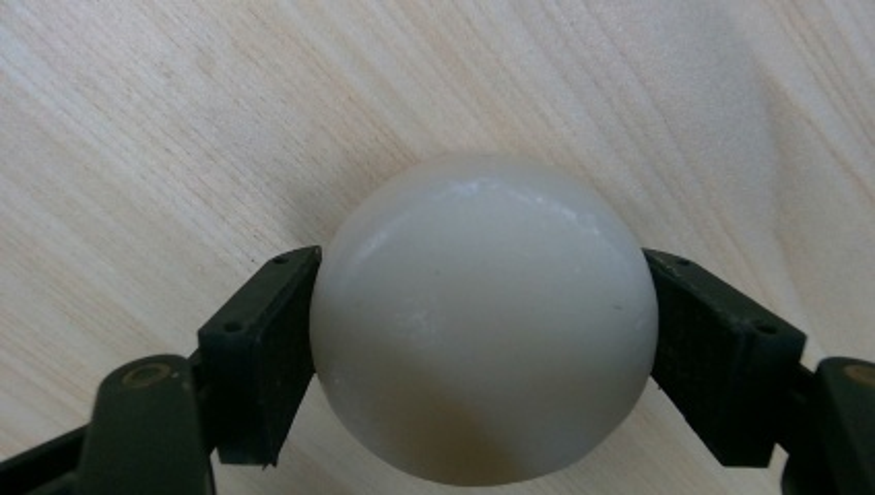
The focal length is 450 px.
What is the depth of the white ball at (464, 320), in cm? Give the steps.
Actual size ≈ 6.3 cm
Endpoints: (312, 320), (655, 320)
Size in the image = 655 − 312 = 343 px
Depth = focal length × actual size ÷ size in the image = 450 × 6.3 ÷ 343 = 8.3 cm
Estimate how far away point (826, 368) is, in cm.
6.3
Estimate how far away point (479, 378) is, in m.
0.080
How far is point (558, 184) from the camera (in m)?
0.078
